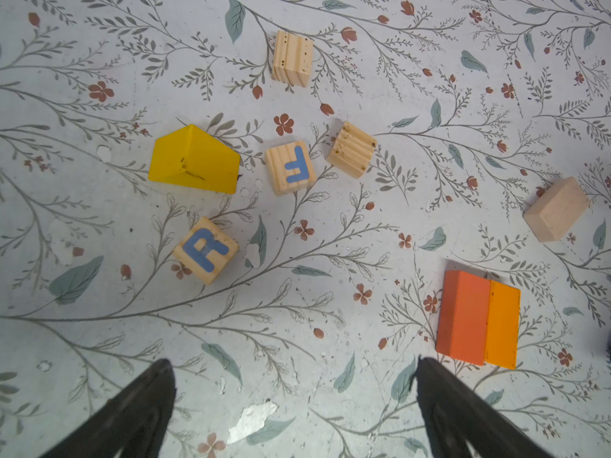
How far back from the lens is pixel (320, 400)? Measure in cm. The camera is 17.6 cm from pixel (320, 400).
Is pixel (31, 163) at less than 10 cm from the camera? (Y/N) N
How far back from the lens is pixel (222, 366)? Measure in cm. Approximately 16.5 cm.
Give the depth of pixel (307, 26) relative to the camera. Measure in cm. Roughly 22.2 cm from the viewpoint.
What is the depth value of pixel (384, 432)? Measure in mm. About 183 mm from the camera.
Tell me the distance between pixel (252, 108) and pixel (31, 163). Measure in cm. I'd say 14.5 cm.
